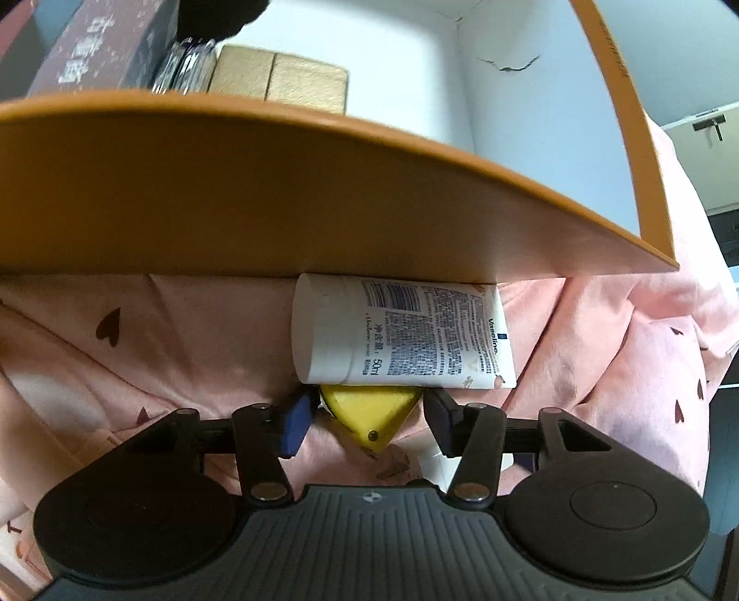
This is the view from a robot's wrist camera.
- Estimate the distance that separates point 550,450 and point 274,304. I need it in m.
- Around 0.113 meters
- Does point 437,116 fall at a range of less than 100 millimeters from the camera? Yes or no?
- No
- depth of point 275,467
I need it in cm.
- Around 6.8 centimeters
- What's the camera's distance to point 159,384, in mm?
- Around 107 millimeters
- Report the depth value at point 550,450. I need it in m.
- Around 0.071 meters
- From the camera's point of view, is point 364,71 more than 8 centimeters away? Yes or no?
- Yes
